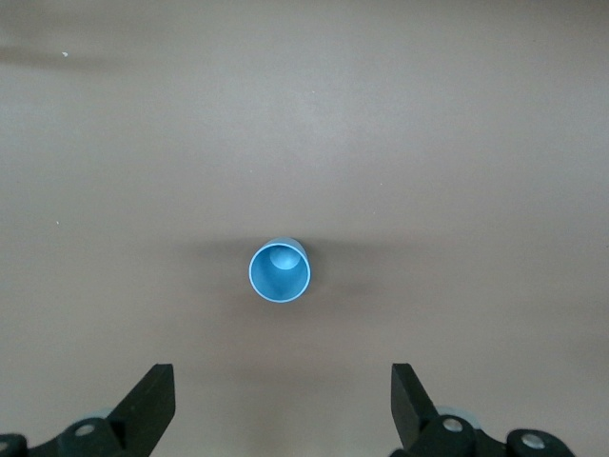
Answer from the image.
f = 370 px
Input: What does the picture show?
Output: A small blue cup sits on a plain grey surface, with two black gripper fingers at the bottom of the view.
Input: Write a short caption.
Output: Blue cup before an open gripper
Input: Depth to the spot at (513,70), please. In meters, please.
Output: 0.510 m
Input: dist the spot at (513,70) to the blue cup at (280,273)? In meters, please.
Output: 0.440 m
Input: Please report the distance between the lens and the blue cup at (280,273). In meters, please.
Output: 0.560 m
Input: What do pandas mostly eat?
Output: Bamboo
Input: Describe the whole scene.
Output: A blue cup, open towards the camera, is near the middle of a smooth grey surface. Two black gripper fingers reach in from the bottom left and bottom right corners. The surface is otherwise mostly bare, with a few tiny pale specks and soft shadows.
